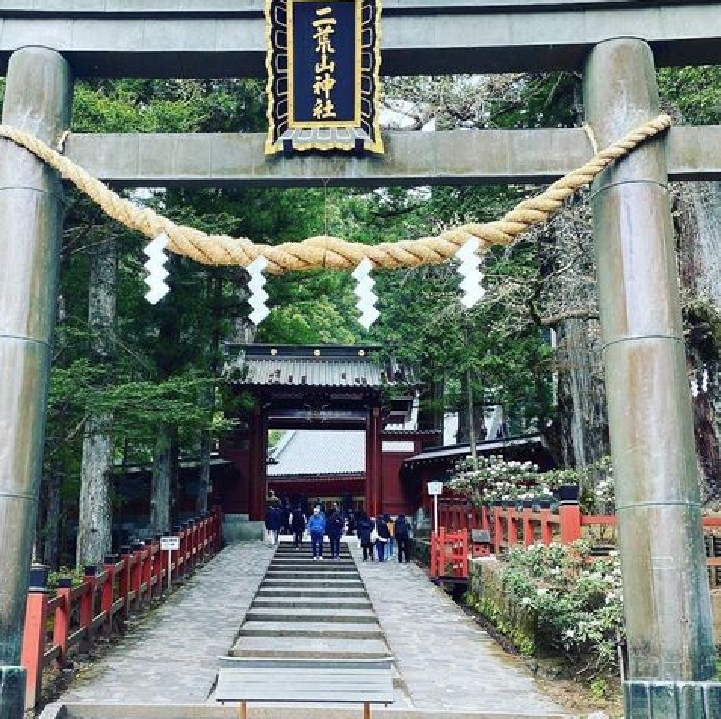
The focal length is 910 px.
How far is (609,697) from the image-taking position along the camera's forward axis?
930cm

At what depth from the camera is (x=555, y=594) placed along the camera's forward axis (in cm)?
1006

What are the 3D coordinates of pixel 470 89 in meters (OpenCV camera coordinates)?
(1.80, -4.39, 14.72)

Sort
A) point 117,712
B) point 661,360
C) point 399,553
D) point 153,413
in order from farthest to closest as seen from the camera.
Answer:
point 399,553, point 153,413, point 117,712, point 661,360

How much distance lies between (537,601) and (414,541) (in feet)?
38.6

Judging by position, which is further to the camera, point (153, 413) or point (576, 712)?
point (153, 413)

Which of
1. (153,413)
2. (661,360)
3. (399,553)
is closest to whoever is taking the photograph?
(661,360)

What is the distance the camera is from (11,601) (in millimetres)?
6299

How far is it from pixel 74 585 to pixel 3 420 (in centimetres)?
482

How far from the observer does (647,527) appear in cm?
619

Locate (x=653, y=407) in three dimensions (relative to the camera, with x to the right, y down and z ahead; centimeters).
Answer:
(205, 33, 631)

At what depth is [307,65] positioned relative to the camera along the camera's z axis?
6.92 meters

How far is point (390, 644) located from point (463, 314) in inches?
255

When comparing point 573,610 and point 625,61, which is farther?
point 573,610

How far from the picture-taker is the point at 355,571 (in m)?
17.9

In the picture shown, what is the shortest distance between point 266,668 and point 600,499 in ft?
28.0

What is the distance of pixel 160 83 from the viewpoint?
15.7 metres

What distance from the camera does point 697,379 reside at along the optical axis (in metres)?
12.9

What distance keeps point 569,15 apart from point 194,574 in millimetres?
13467

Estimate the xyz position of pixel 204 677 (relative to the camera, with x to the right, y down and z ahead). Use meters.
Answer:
(-1.64, 3.36, 9.60)

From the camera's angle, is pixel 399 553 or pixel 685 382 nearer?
pixel 685 382

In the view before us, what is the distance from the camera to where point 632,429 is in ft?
20.8

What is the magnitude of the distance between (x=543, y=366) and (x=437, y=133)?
36.4 feet
